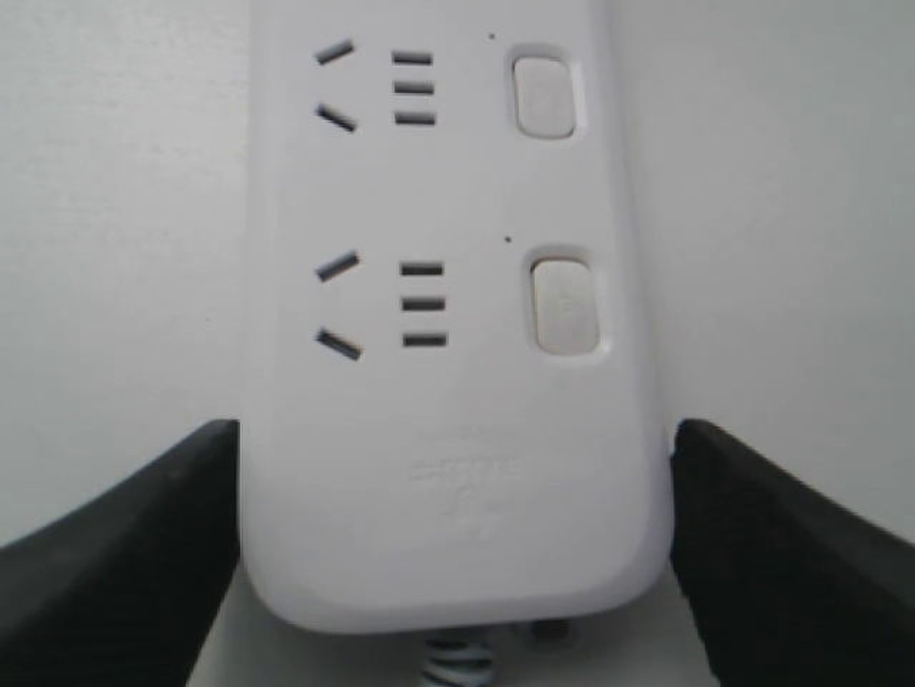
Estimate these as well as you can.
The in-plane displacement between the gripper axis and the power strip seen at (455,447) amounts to zero centimetres to the left and one centimetre up.
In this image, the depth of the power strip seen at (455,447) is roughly eleven centimetres.
